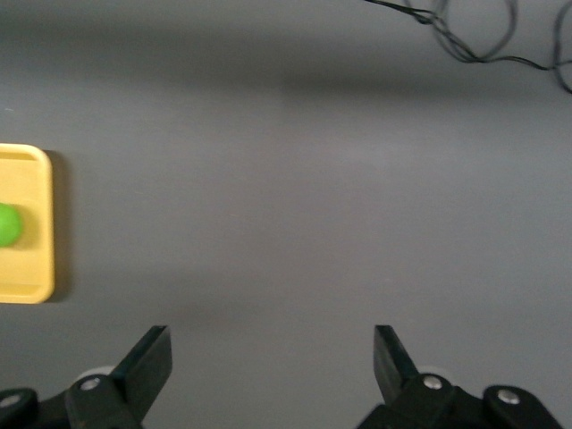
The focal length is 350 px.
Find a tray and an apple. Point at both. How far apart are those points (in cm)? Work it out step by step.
Tray: pixel (40, 179), depth: about 55.8 cm
Apple: pixel (7, 224), depth: about 54.7 cm
Offset in the image plane: about 8.7 cm
Depth offset = 55.8 - 54.7 = 1.1 cm
Distance = sqrt(offset in the image plane^2 + depth offset^2) = sqrt(8.7^2 + 1.1^2) = 8.8 cm
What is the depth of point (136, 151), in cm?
58.3
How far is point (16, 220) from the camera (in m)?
0.566
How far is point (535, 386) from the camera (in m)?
0.636
